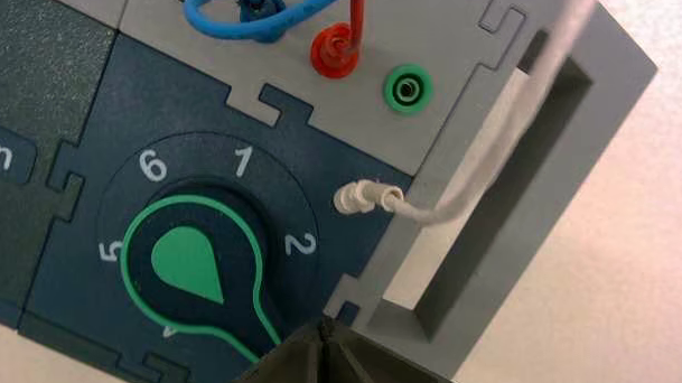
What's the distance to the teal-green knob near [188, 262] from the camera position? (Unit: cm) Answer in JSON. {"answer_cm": 14}
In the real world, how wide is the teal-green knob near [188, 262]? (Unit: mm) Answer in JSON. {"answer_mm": 41}
